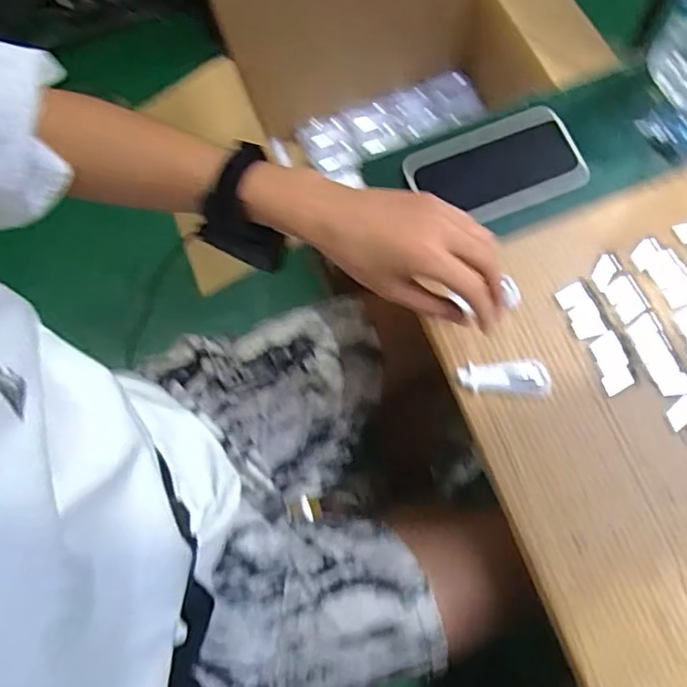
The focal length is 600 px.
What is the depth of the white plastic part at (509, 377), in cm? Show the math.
Edges: (456, 377), (550, 378)
Physical size ≈ 8.5 cm
Size in the image = √((550 − 456)² + (378 − 377)²) = 94 px
Distance from the camera = focal length × physical size / size in the image = 600 × 8.5 / 94 = 54.3 cm
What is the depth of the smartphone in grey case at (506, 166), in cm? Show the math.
Edges: (410, 188), (567, 128)
Physical size ≈ 16.8 cm
Size in the image = √((567 − 410)² + (188 − 128)²) = 168 px
Distance from the camera = focal length × physical size / size in the image = 600 × 16.8 / 168 = 60.0 cm
